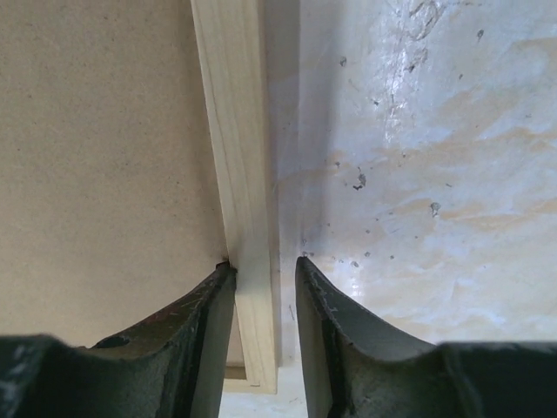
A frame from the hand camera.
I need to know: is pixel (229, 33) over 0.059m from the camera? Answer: Yes
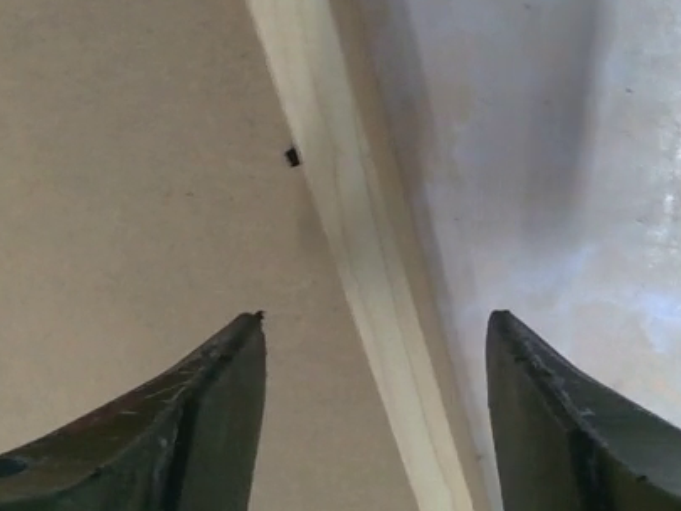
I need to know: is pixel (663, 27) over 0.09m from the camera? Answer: Yes
